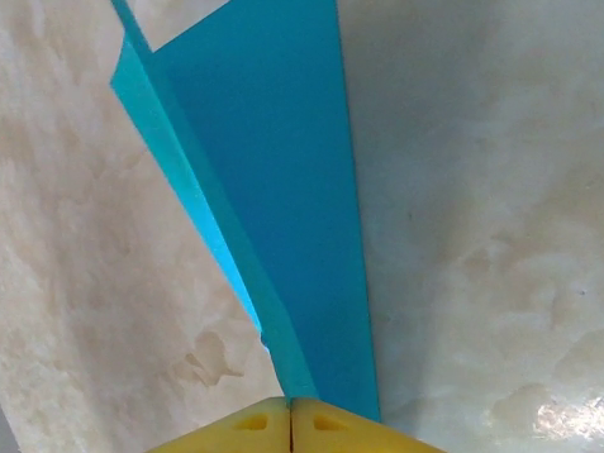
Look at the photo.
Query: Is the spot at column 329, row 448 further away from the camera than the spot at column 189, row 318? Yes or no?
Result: no
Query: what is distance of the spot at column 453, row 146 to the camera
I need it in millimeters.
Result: 136
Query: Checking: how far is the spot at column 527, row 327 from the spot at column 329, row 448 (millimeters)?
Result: 88
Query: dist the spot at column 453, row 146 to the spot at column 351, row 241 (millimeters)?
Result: 45
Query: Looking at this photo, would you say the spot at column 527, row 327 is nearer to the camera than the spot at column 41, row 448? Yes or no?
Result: yes
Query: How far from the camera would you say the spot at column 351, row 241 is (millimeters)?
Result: 162
